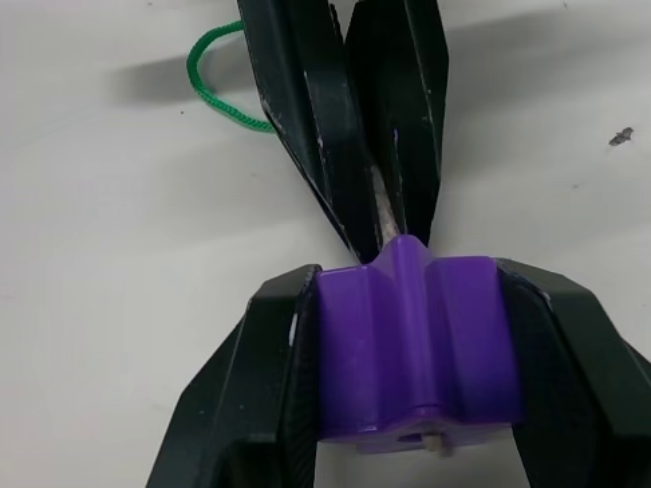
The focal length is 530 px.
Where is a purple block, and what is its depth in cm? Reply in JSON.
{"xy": [417, 355], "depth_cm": 7.4}
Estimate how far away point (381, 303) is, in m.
0.081
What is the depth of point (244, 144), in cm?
13.2
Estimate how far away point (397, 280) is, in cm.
8.1
